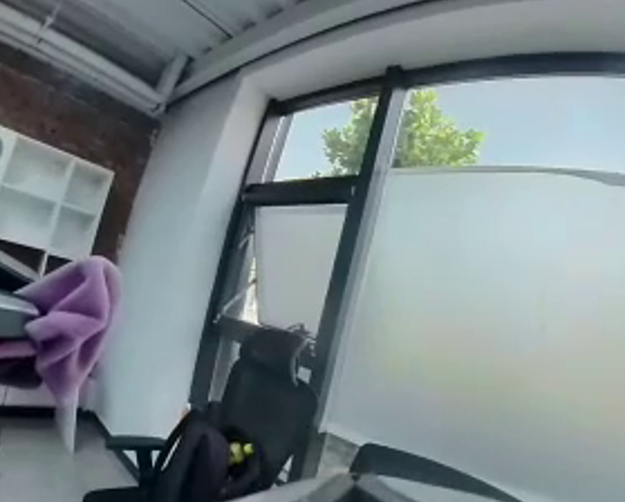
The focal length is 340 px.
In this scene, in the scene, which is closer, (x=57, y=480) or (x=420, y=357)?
(x=420, y=357)

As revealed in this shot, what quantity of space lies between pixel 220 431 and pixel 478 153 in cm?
151.5

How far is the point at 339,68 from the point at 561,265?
154.9 cm

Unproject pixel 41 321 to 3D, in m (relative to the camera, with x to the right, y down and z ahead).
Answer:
(-0.197, 0.043, 0.211)

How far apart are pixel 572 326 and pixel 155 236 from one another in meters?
2.429

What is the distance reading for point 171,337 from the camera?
192.4cm

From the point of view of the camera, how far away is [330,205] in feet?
5.934

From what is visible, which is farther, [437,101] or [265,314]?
[265,314]

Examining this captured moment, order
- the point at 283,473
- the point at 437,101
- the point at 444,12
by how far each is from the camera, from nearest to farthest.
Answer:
1. the point at 444,12
2. the point at 283,473
3. the point at 437,101

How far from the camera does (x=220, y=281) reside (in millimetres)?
2113

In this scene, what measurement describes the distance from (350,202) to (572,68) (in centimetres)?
118.9

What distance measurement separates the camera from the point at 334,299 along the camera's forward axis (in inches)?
58.88

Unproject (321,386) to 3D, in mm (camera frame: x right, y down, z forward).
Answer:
(32, 594, 1409)

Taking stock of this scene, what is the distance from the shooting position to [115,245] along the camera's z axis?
270.5 cm

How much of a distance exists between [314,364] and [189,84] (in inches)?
90.77

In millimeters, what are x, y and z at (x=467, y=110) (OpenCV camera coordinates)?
(719, -695, 1502)

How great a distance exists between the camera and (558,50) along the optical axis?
1202mm

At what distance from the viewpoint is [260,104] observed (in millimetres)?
2296

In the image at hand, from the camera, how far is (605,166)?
1.029 m

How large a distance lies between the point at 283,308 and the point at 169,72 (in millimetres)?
2057

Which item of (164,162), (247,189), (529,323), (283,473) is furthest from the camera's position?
(164,162)

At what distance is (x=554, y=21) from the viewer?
42.31 inches

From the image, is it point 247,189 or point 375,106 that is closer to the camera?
point 375,106
